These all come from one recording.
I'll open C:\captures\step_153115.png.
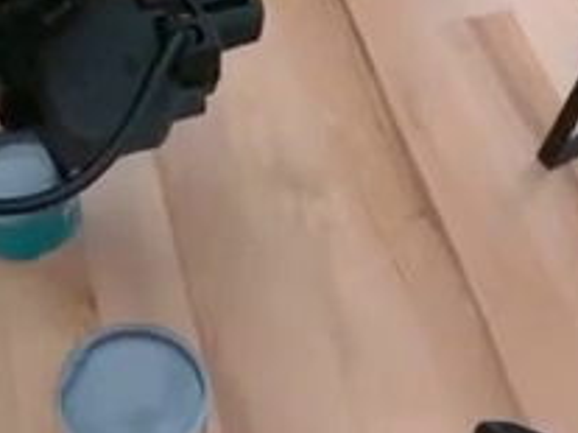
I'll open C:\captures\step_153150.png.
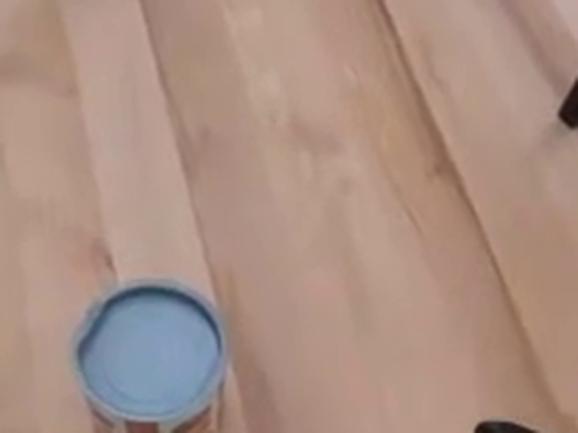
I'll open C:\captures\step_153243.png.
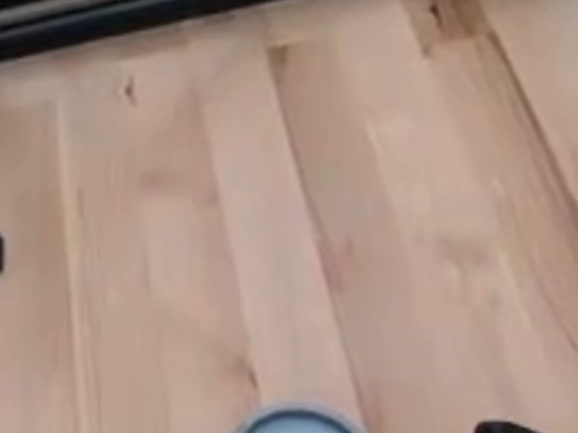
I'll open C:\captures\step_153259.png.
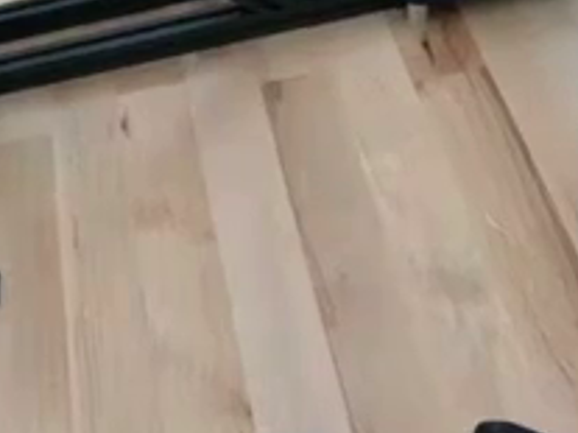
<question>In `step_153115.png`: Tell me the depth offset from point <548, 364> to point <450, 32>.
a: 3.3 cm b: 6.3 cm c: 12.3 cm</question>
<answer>c</answer>
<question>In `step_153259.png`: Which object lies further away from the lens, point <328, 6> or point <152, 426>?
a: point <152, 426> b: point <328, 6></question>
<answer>b</answer>
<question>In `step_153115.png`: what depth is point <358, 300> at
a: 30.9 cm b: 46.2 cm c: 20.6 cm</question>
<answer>b</answer>
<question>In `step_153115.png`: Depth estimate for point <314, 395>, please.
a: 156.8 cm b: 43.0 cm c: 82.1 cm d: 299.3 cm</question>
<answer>b</answer>
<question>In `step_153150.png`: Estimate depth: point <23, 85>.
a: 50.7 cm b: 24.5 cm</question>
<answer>a</answer>
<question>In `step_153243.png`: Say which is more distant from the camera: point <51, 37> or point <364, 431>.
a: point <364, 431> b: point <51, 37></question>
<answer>b</answer>
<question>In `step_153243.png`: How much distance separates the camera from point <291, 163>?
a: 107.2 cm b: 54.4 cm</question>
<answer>b</answer>
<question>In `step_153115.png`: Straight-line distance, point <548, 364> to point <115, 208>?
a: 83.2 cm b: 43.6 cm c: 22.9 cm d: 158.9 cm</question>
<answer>c</answer>
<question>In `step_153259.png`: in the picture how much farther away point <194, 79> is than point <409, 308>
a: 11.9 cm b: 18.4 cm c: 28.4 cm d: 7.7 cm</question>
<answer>a</answer>
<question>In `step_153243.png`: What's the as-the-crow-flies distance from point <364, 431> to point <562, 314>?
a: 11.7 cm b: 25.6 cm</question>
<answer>a</answer>
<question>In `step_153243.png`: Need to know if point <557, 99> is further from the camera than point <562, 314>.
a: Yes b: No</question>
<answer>a</answer>
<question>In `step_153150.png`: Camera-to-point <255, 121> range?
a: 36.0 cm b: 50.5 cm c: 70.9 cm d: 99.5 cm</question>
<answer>b</answer>
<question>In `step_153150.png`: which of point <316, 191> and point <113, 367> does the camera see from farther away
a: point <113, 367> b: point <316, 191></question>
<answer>b</answer>
